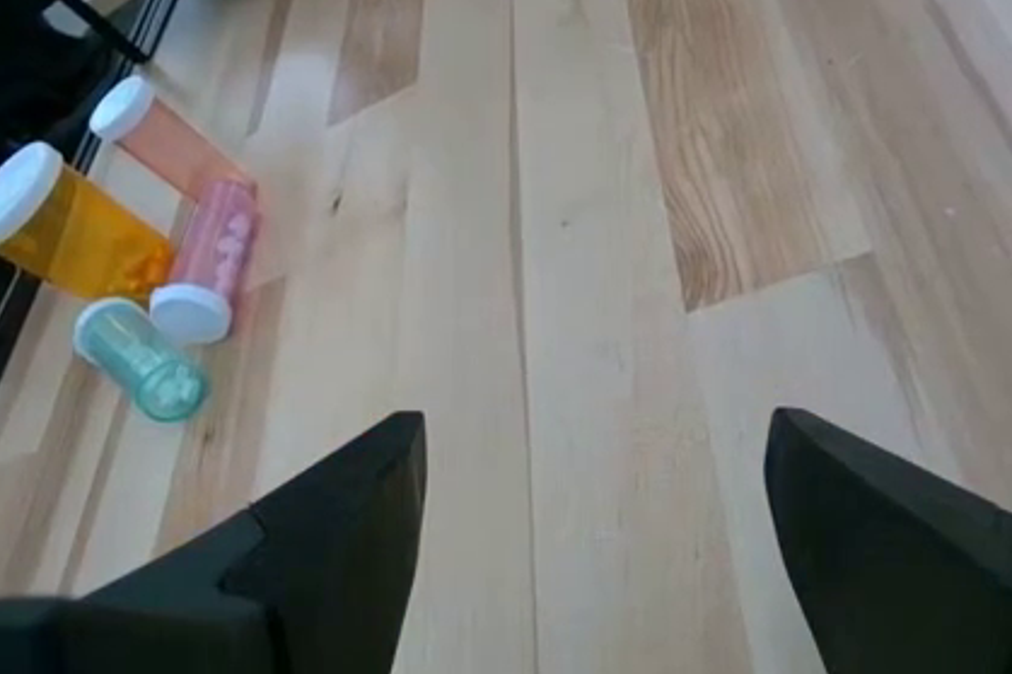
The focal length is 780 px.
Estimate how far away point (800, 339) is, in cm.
17.0
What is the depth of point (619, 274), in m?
0.205
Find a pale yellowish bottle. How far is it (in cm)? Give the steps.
Position in the image: (47, 221)
Edge pixels: (39, 276), (103, 194)
Size in the image = √((103 - 39)² + (276 - 194)²) = 104 px
Actual size ≈ 3.8 cm
Distance from the camera = focal length · actual size / size in the image = 780 · 3.8 / 104 = 28.5 cm
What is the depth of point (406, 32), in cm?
33.7
